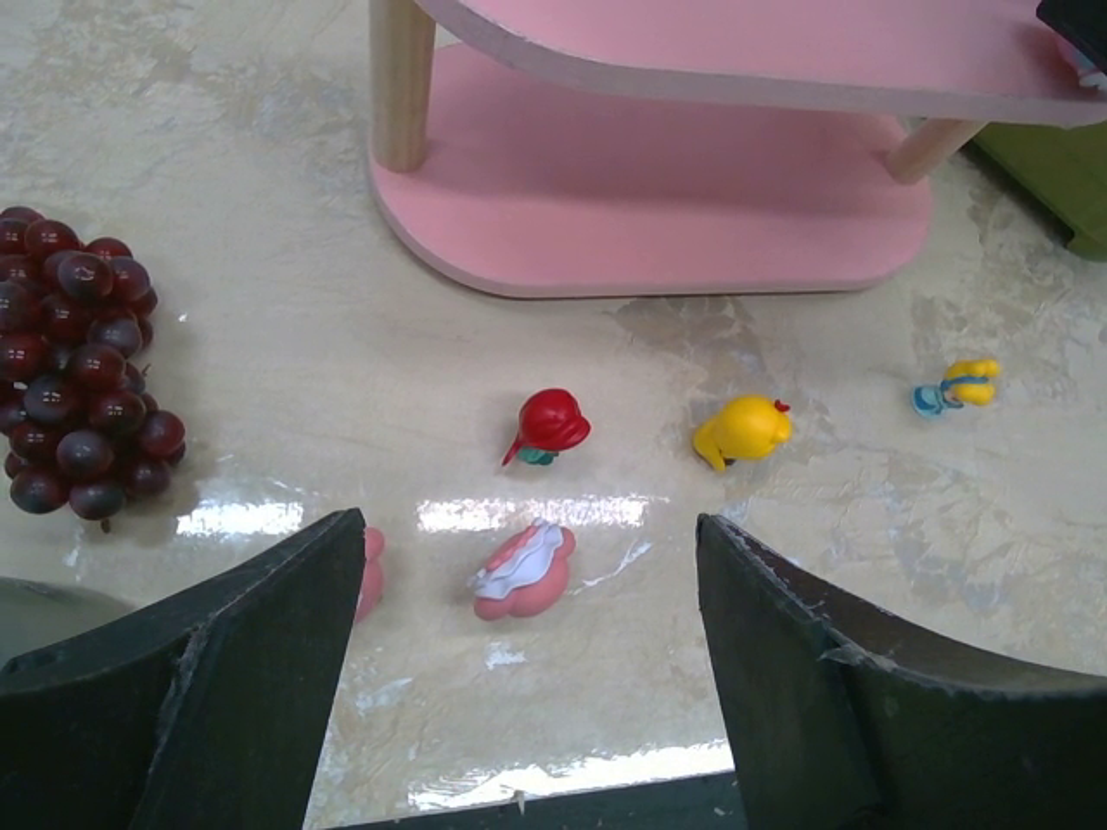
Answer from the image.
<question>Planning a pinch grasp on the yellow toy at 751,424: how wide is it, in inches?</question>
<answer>1.4in</answer>
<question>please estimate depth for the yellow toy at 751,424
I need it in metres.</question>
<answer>0.368m</answer>
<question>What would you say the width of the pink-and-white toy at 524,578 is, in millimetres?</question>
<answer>36mm</answer>
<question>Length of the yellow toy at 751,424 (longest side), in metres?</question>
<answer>0.056m</answer>
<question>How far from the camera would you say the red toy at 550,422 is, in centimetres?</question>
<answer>34.3cm</answer>
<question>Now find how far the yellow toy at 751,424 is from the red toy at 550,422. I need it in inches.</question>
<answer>4.4in</answer>
